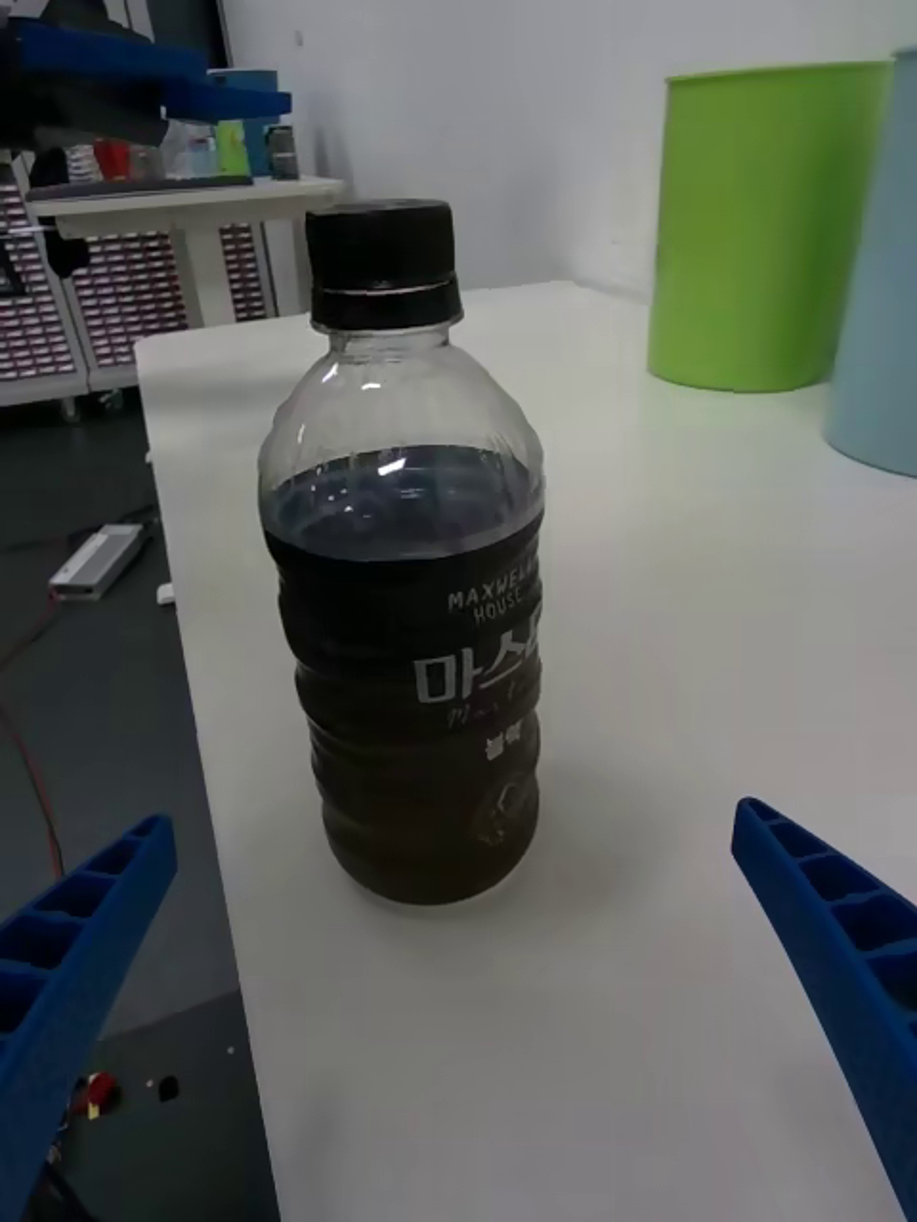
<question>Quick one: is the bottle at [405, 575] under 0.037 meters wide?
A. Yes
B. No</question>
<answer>B. No</answer>
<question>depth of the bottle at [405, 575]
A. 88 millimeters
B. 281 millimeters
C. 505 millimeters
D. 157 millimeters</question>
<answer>D. 157 millimeters</answer>
